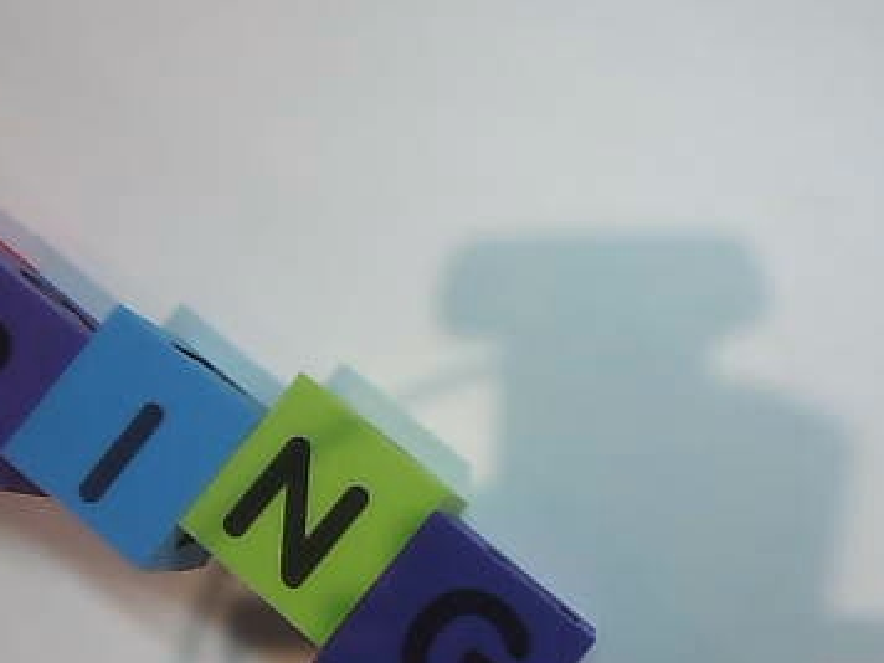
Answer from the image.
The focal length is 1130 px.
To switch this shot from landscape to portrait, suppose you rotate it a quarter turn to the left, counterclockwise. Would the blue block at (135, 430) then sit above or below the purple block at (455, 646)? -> below
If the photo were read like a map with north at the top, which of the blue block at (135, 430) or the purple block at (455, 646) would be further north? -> the blue block
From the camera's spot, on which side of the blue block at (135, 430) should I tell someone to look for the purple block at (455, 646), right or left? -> right
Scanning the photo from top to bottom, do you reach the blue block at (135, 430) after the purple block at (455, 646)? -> no
